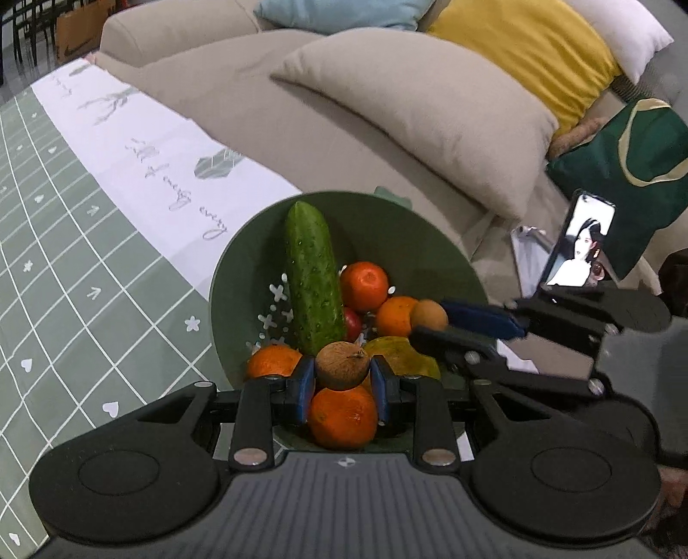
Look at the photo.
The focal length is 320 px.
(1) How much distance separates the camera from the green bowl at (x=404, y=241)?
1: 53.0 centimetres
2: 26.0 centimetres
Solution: 2
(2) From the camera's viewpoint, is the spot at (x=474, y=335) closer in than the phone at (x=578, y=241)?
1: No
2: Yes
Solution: 2
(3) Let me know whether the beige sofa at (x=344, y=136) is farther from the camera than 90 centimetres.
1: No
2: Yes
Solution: 1
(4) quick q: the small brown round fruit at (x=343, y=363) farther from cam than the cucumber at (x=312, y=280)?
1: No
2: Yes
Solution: 1
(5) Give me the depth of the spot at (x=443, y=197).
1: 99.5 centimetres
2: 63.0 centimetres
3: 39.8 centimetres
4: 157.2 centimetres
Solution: 3
